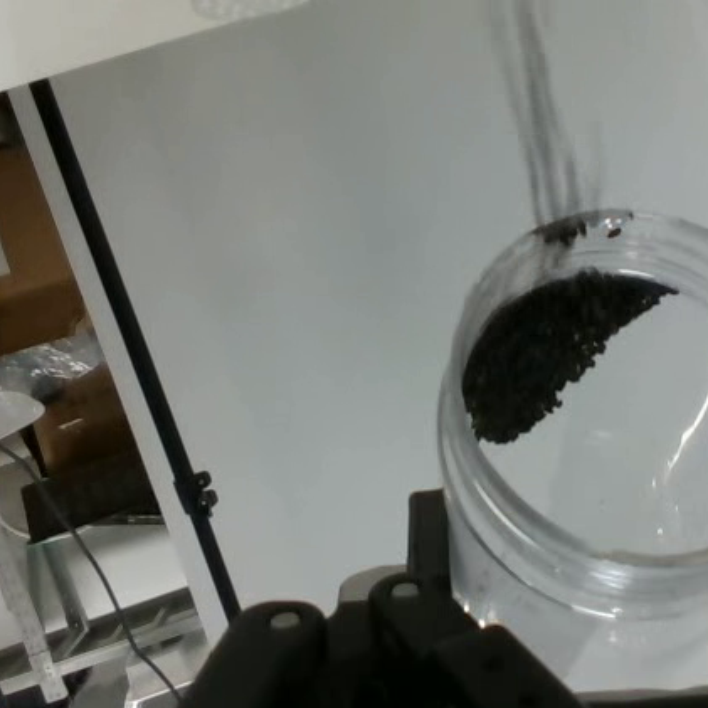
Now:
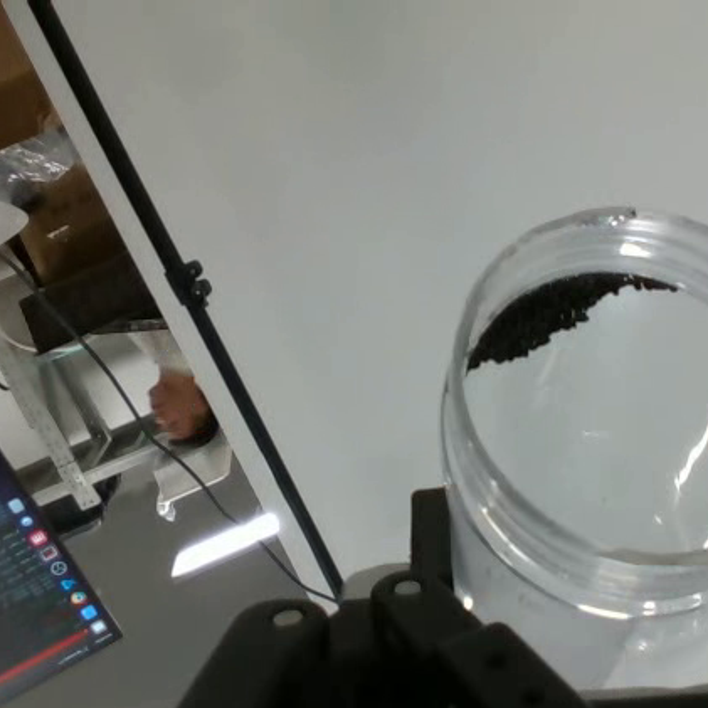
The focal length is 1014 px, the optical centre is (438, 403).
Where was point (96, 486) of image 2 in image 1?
[65, 679]
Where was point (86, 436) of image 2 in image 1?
[63, 624]
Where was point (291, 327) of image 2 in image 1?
[289, 539]
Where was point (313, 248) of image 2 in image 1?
[320, 463]
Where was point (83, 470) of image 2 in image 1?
[54, 659]
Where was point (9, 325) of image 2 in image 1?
[6, 508]
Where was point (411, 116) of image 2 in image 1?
[426, 349]
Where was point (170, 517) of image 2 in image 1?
out of view
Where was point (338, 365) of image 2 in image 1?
[332, 582]
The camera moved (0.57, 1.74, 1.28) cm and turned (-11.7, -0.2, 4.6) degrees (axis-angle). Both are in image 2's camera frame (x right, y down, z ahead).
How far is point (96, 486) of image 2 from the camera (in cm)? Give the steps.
Same point in image 1: (65, 679)
Lens distortion: small
Corrected for the turn = (65, 679) rotated by (11.7, 0.2, -4.6) degrees = (97, 493)
Parallax in y = 493 - 486 = 7 px, too small to triangulate
Depth by eye ≈ 399.5 cm
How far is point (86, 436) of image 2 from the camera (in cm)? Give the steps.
Same point in image 1: (63, 624)
Lens distortion: small
Corrected for the turn = (63, 624) rotated by (11.7, 0.2, -4.6) degrees = (87, 442)
Parallax in y = 442 - 436 = 6 px, too small to triangulate
Depth by eye ≈ 388.9 cm
